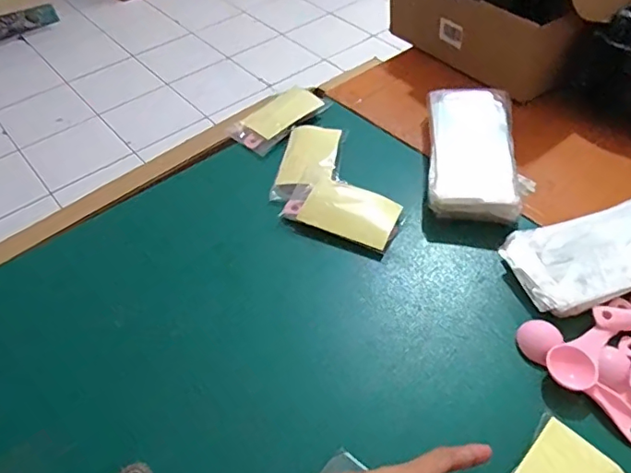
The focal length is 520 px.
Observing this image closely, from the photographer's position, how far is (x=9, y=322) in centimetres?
49.4

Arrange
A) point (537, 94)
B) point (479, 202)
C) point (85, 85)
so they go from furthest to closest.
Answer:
point (85, 85)
point (537, 94)
point (479, 202)

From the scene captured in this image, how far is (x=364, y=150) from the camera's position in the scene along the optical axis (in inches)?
23.12

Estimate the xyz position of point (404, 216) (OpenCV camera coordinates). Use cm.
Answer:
(9.1, -2.2, 52.2)

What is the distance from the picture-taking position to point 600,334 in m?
0.423

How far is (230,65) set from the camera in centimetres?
213.5

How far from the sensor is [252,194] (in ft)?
1.831

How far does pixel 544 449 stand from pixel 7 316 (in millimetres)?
463

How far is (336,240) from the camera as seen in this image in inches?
20.09

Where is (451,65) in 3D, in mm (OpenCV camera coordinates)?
(188, -237, 695)

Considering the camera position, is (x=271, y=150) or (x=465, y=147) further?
(x=271, y=150)

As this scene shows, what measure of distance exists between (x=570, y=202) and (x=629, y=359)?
7.12 inches

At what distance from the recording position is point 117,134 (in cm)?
197.3

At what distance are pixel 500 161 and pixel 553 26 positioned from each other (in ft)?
0.639

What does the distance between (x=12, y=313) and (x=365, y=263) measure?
0.331 metres

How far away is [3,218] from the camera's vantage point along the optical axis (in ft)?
5.628

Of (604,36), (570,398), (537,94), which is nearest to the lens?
(570,398)

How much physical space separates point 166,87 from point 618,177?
6.223ft

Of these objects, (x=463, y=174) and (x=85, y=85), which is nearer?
(x=463, y=174)

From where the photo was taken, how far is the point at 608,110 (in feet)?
1.941

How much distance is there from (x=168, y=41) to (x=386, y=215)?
2059 mm

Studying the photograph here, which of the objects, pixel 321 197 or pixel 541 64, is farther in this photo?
pixel 541 64

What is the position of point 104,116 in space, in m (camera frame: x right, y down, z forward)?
(-0.809, -0.469, 2.006)
